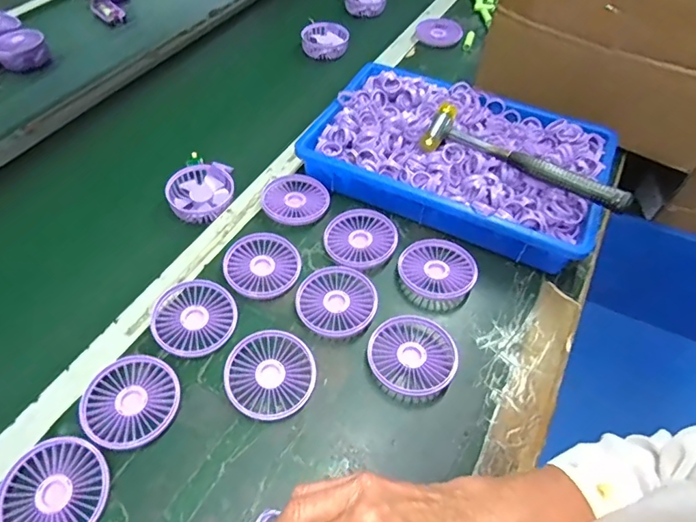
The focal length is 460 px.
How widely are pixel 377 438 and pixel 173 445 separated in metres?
0.190

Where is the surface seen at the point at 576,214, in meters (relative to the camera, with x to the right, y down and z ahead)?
(0.264, -0.054, 0.560)

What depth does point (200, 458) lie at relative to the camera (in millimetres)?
414

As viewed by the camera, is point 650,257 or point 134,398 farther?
point 650,257

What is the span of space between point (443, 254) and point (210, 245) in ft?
0.941

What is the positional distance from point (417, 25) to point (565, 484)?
2.733ft

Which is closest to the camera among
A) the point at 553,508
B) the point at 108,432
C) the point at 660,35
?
the point at 553,508

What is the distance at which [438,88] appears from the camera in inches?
26.56

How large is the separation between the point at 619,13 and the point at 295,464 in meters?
0.639

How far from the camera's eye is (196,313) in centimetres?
49.0

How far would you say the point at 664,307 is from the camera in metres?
0.927

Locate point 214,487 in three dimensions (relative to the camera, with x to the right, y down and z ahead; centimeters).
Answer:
(-11.7, 19.7, 39.8)

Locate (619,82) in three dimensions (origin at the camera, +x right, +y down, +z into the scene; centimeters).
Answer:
(36.7, -24.3, 65.8)

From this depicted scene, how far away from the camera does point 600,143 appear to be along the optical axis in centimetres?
63.4

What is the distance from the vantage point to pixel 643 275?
912 mm

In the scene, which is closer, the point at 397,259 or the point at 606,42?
the point at 397,259

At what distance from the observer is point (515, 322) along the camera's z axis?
525mm

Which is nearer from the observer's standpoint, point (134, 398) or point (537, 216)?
point (134, 398)

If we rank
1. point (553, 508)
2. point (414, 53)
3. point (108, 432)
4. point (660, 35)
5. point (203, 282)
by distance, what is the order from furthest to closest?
point (414, 53) > point (660, 35) > point (203, 282) > point (108, 432) > point (553, 508)

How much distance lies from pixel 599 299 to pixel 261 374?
80.9 centimetres

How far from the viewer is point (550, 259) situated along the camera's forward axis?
21.50 inches

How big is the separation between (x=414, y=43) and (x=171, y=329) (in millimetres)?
685

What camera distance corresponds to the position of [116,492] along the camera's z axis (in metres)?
0.389
